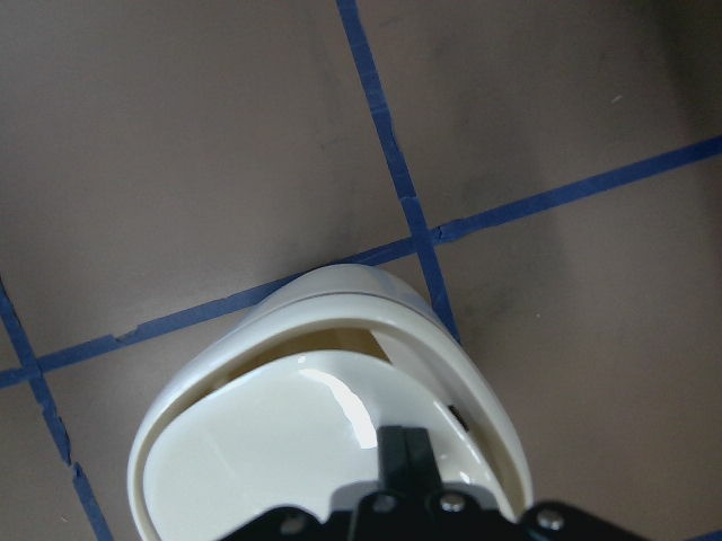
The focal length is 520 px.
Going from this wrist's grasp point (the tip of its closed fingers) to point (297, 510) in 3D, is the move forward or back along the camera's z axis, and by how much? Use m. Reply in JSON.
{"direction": "back", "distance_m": 0.053}

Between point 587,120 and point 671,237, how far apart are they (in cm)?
8.3

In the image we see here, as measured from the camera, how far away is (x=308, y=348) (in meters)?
0.17

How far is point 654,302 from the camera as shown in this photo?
0.992ft

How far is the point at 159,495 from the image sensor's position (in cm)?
17.3

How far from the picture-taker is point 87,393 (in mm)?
310

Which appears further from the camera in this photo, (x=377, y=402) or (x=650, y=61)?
(x=650, y=61)

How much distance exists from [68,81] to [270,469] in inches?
9.47

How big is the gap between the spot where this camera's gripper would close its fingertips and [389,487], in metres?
0.04

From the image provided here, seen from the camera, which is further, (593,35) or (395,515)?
(593,35)

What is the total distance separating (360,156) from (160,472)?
0.19 m

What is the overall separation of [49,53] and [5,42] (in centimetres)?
2.4

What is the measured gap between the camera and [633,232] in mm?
296

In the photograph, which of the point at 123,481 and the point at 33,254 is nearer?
the point at 33,254

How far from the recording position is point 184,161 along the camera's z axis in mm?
289

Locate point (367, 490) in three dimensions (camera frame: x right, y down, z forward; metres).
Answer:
(0.000, 0.073, 0.169)

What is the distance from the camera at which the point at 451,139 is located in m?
0.29

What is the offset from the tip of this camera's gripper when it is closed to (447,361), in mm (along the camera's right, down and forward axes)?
(14, -30, 6)

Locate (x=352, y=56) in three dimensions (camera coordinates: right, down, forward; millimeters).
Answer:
(-8, -113, 281)

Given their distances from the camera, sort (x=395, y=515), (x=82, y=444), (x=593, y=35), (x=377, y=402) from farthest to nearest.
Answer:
(x=82, y=444) → (x=593, y=35) → (x=377, y=402) → (x=395, y=515)

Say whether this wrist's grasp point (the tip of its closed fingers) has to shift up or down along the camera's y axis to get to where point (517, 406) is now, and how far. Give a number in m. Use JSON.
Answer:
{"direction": "down", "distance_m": 0.024}

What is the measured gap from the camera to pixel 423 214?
11.58 inches

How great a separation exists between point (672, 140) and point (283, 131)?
0.706 ft

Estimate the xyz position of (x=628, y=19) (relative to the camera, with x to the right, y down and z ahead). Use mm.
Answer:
(140, -133, 278)

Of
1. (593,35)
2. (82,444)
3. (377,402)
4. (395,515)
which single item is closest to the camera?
(395,515)

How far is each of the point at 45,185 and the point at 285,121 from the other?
0.14 metres

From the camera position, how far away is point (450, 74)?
0.28 meters
